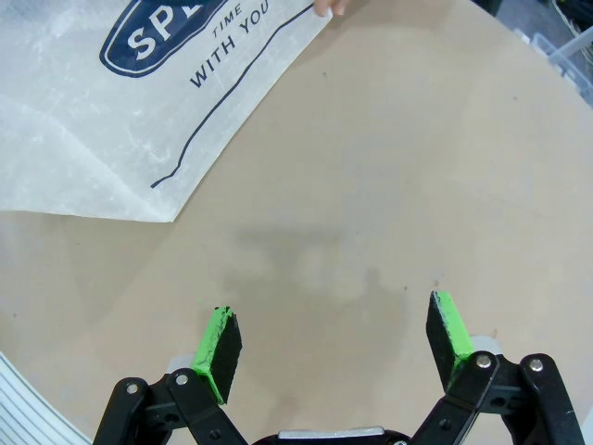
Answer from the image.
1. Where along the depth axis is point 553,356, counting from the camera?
It's 251 mm away.
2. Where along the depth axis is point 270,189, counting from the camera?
It's 251 mm away.
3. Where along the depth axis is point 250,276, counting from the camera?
It's 244 mm away.
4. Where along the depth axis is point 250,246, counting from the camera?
It's 246 mm away.
